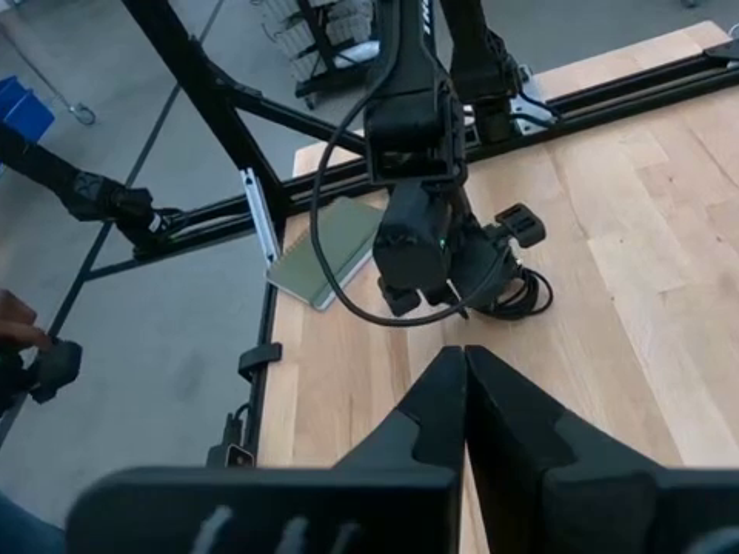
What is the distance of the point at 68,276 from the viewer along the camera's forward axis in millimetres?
2640

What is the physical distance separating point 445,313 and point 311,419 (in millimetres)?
220

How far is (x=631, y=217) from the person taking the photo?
1.901 feet

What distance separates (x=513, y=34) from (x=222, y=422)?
238.3 cm

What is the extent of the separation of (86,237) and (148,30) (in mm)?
2568

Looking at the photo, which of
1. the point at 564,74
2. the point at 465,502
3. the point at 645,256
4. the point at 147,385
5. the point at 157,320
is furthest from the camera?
the point at 157,320

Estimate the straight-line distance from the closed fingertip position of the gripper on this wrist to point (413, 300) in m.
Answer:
0.394

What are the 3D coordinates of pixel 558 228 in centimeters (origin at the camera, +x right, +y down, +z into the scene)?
(23.9, -6.1, 61.1)

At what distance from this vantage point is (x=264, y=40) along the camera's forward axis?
3.742 m

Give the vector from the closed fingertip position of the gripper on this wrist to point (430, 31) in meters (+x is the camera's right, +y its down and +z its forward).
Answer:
(0.030, -0.220, 0.295)

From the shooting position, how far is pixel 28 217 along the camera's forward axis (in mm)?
3232

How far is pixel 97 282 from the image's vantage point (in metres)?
2.507

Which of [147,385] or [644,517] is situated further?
[147,385]

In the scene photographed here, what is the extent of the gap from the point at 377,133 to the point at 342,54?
8.556 ft

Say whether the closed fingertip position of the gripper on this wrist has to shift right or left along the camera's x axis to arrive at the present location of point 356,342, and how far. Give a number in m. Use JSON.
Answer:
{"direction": "left", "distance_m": 0.034}

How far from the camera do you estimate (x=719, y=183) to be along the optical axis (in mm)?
561

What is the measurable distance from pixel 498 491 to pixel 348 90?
296.5 cm

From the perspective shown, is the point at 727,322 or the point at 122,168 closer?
the point at 727,322

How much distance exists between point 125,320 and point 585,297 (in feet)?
7.038

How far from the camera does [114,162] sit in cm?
332.1

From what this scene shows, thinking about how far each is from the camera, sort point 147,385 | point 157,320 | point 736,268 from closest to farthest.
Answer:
point 736,268 → point 147,385 → point 157,320

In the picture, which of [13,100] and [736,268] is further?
[13,100]

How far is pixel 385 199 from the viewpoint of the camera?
767 millimetres

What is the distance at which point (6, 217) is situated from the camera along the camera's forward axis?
334.1cm

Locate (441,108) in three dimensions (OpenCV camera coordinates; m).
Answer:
(0.056, -0.131, 0.385)

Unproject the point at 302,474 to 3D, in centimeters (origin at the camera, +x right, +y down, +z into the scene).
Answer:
(-0.5, 1.4, 3.6)

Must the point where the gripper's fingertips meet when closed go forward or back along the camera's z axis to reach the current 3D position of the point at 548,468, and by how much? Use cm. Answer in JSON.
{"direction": "back", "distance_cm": 5.2}
